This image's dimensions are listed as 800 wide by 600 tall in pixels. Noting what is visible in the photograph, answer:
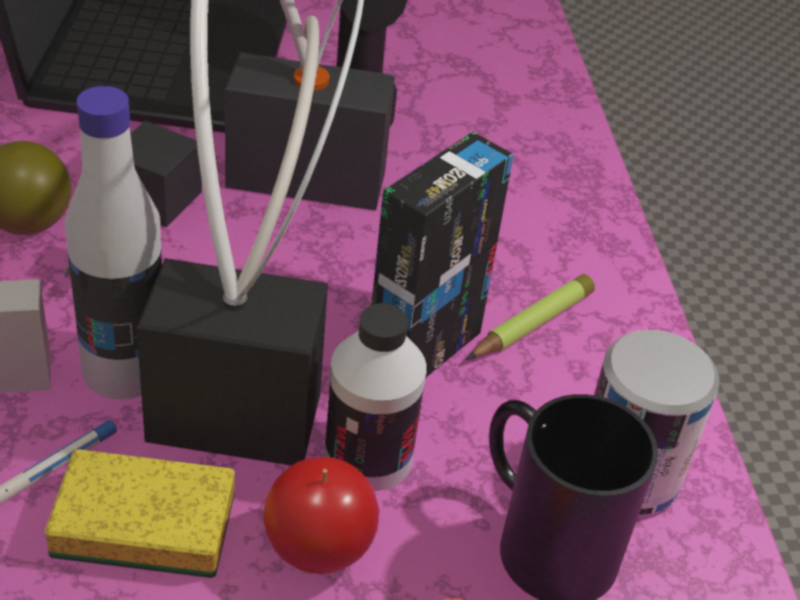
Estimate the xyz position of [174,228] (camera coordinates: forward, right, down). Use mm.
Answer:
(1042, -182, -58)

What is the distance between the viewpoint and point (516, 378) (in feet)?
3.130

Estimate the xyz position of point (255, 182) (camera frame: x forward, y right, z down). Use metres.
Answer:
(1.075, -0.120, -0.098)

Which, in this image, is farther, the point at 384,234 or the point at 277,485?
the point at 384,234

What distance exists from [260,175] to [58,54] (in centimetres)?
25.9

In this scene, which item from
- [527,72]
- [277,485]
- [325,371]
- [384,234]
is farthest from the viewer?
[527,72]

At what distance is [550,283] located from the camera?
1.035m

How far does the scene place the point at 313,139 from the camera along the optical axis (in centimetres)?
103.8

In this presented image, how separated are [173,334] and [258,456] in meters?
0.118

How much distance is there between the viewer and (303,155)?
1050 mm

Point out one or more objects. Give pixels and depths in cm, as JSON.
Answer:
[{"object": "sponge", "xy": [141, 513], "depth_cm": 80.2}, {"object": "marker", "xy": [535, 316], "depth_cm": 98.1}]

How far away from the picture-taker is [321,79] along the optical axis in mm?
1026

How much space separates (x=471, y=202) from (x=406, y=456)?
174 mm

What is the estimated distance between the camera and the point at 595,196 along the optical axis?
3.684 ft

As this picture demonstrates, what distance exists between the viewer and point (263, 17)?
4.149ft

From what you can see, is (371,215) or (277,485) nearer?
(277,485)

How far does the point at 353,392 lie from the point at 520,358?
0.668 feet

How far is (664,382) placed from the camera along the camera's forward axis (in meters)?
0.810
